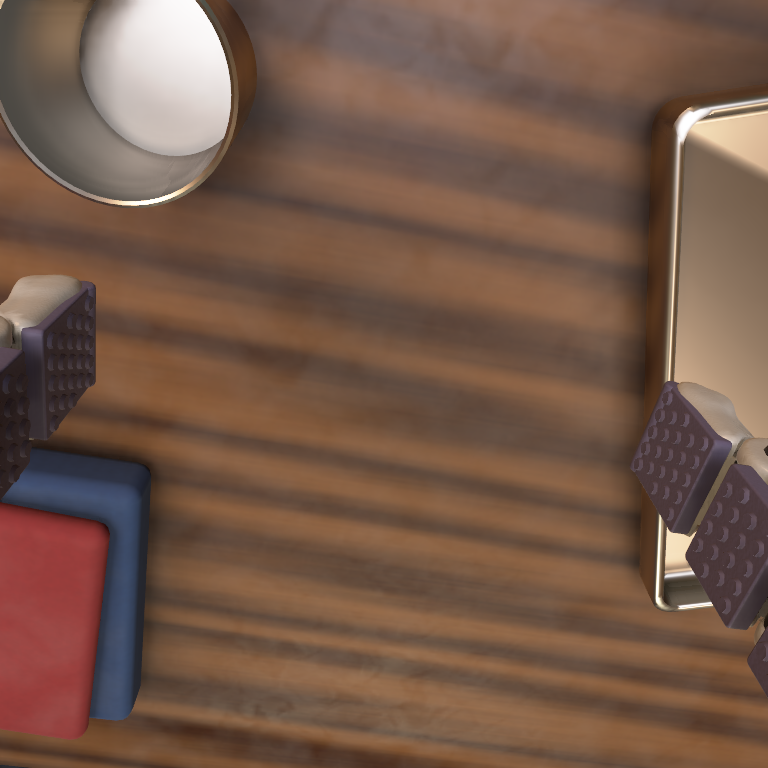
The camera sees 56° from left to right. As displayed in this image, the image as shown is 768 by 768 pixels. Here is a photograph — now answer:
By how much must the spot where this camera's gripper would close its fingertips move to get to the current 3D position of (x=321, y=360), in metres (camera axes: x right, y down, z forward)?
(-0.039, -0.014, 0.296)

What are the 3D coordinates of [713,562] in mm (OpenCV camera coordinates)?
(58, 31, 125)

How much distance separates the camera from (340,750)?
2.030 ft

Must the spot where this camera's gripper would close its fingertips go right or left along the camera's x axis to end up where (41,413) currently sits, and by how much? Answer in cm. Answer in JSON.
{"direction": "left", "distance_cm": 5.9}

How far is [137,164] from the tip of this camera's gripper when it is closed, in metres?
0.263

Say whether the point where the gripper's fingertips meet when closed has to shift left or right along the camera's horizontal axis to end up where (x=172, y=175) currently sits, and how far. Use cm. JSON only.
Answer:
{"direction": "left", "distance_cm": 10.1}

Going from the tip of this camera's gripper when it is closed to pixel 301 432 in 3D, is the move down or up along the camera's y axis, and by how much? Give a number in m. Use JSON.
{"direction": "down", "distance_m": 0.033}

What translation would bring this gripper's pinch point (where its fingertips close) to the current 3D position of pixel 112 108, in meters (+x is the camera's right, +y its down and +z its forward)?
(-0.139, -0.141, 0.218)

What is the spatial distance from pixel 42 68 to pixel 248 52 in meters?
0.092

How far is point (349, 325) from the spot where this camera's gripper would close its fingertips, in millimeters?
288

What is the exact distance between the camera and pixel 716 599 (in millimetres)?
123

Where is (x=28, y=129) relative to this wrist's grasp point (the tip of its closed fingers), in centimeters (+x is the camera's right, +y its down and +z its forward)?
(-15.1, -10.7, 15.5)

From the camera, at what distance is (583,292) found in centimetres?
42.8

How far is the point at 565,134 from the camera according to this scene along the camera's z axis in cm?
38.6

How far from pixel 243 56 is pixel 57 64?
0.305 ft

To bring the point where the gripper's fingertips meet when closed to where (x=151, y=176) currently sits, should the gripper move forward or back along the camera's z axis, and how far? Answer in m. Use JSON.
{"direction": "forward", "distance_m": 0.194}

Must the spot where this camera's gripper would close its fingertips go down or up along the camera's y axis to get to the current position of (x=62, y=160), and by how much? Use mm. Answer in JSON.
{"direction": "up", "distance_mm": 98}

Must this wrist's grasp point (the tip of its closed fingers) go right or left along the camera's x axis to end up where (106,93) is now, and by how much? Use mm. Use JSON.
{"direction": "left", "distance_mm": 141}

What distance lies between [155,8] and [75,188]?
10.9 cm

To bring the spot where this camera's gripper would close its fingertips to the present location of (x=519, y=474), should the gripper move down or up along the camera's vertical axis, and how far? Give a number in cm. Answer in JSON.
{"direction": "down", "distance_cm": 6.3}
